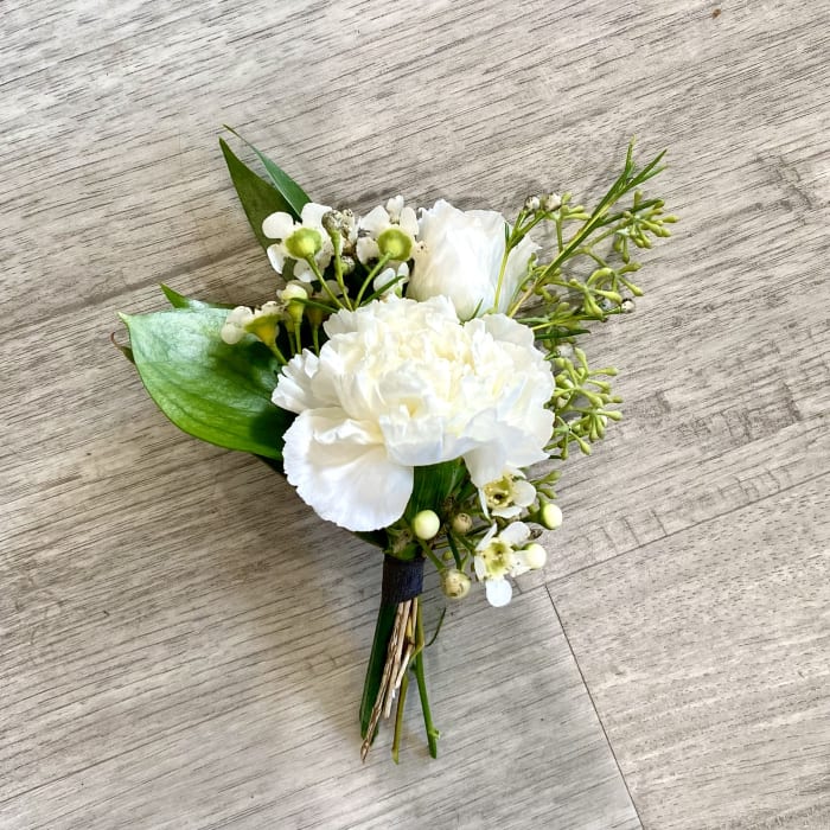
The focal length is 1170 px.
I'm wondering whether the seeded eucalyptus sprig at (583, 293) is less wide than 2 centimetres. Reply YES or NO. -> NO
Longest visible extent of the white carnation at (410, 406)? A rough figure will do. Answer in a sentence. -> Physically, the white carnation at (410, 406) is about 5 centimetres in length.
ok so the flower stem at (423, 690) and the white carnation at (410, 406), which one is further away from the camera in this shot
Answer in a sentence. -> For the flower stem at (423, 690) versus the white carnation at (410, 406), the deeper object is the flower stem.
